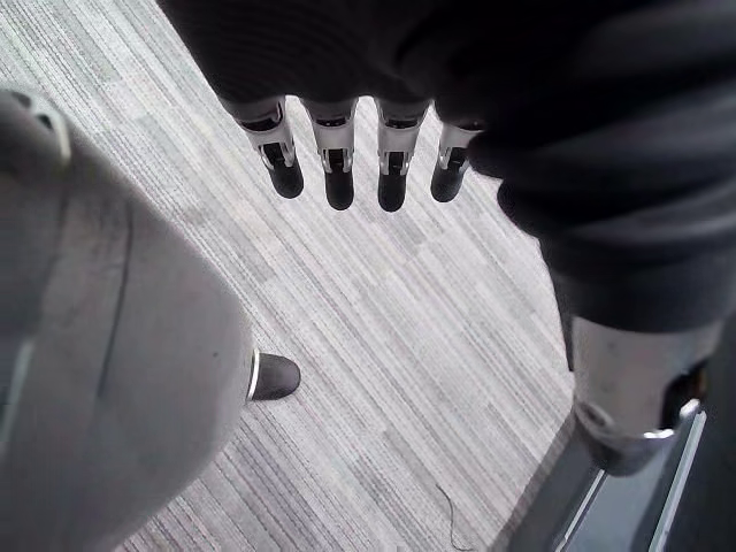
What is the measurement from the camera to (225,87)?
0.309 ft

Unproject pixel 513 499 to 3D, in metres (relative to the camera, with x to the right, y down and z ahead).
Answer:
(0.239, 0.380, 0.628)

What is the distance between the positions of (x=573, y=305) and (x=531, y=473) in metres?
0.72

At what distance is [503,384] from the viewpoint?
2.272 feet

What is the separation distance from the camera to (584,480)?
1.917ft

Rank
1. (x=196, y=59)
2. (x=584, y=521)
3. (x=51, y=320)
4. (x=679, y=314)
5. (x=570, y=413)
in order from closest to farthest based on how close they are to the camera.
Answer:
(x=679, y=314)
(x=196, y=59)
(x=51, y=320)
(x=584, y=521)
(x=570, y=413)

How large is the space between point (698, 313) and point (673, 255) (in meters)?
0.01

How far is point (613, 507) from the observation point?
0.56 metres

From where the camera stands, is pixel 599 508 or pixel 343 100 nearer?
pixel 343 100

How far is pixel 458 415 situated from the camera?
2.085ft

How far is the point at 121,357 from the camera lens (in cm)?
14.9

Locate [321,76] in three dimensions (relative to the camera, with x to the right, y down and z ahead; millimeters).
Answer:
(-14, -51, 85)

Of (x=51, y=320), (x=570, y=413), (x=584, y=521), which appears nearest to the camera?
(x=51, y=320)

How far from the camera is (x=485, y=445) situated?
2.096 feet

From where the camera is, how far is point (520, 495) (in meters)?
0.64

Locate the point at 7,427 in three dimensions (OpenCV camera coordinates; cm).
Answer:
(-11.8, 4.5, 10.9)

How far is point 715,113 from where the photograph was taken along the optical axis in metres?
0.05

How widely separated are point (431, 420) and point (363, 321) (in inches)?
8.26

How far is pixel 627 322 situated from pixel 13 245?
177mm

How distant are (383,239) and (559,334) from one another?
458 millimetres

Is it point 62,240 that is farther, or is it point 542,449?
point 542,449

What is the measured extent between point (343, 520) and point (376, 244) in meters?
0.46

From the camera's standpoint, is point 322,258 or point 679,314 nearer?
point 679,314
